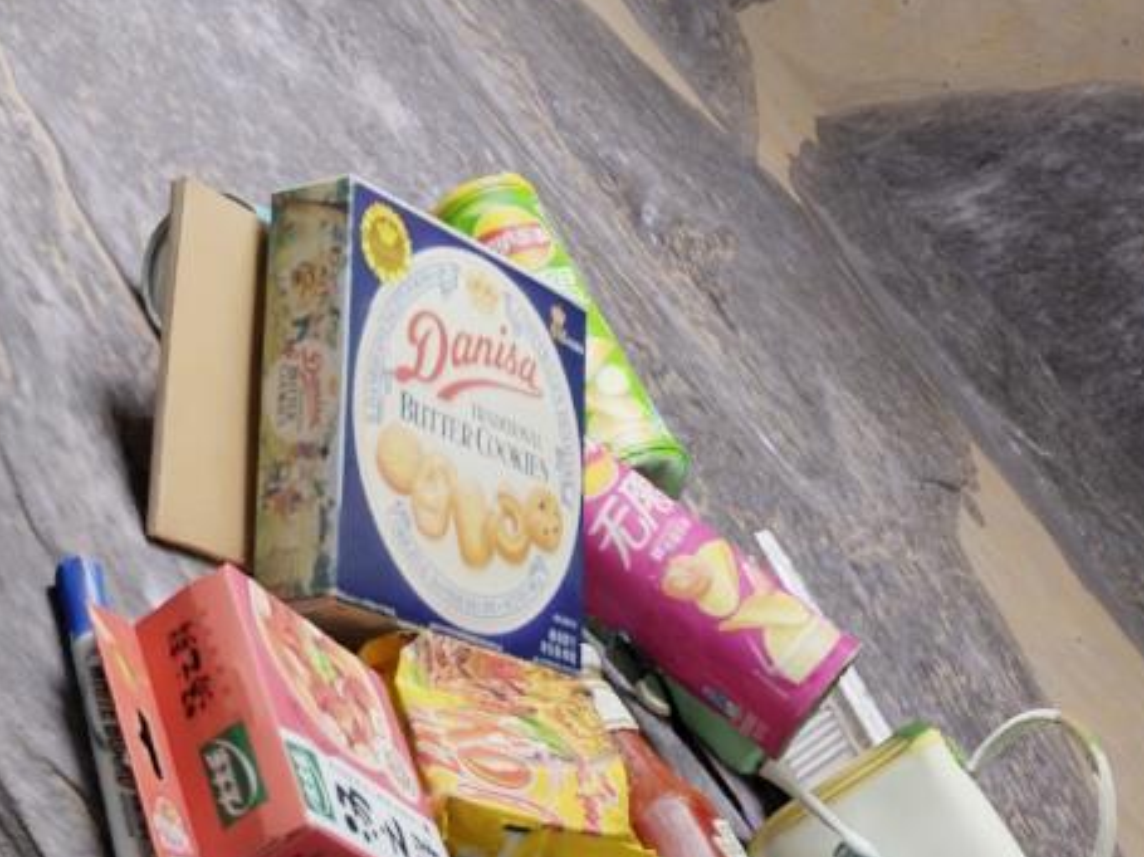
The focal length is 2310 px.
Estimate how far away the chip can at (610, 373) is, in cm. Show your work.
Edges: (468, 182), (683, 493)
Physical size across the line of sight ≈ 21.1 cm
Size in pixels = sqrt((683 - 468)^2 + (493 - 182)^2) = 378 px
Depth = focal length * physical size / size in pixels = 2310 * 21.1 / 378 = 128.9 cm
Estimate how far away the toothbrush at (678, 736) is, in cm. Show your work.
Edges: (588, 629), (757, 826)
Physical size across the line of sight ≈ 12.5 cm
Size in pixels = sqrt((757 - 588)^2 + (826 - 629)^2) = 260 px
Depth = focal length * physical size / size in pixels = 2310 * 12.5 / 260 = 111.1 cm
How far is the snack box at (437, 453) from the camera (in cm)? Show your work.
Edges: (353, 175), (353, 640)
Physical size across the line of sight ≈ 19.8 cm
Size in pixels = 640 - 175 = 465 px
Depth = focal length * physical size / size in pixels = 2310 * 19.8 / 465 = 98.4 cm
